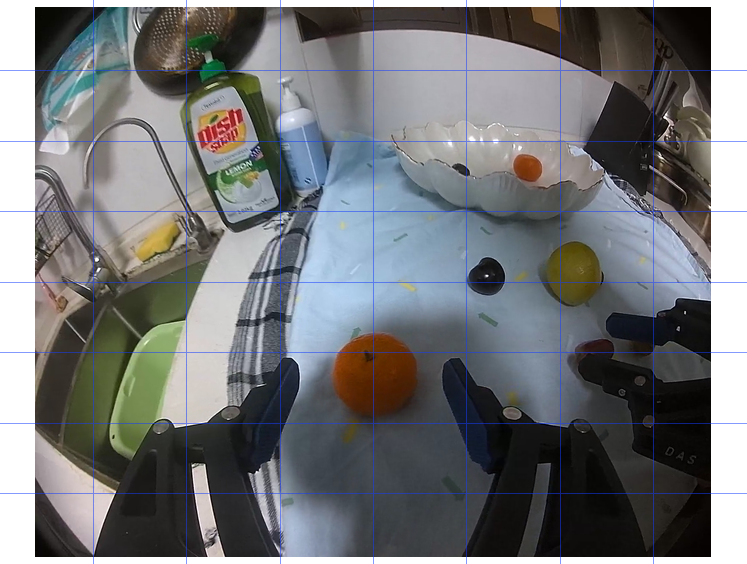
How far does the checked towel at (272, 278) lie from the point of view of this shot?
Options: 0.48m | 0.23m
0.23m

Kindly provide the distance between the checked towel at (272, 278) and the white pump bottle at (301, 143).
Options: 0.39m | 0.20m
0.20m

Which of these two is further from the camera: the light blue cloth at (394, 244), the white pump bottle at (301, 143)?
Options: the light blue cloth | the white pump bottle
the white pump bottle

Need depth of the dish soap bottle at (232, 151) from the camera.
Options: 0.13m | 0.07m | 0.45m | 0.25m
0.25m

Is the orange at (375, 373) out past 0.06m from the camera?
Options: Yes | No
Yes

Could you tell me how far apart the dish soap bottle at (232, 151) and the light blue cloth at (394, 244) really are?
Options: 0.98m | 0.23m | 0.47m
0.23m

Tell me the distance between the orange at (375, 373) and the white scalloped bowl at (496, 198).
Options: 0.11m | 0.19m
0.19m

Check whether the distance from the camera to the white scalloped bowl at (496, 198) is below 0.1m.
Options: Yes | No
No

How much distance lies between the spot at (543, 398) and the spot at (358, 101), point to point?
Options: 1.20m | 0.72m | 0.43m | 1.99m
0.43m

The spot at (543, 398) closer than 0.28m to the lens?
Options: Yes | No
Yes

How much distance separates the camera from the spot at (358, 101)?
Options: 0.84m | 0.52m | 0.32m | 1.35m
0.32m

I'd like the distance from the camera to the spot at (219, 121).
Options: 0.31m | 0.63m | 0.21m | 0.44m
0.21m

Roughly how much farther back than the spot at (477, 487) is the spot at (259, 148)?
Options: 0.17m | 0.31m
0.17m

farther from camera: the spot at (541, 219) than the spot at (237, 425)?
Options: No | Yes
Yes

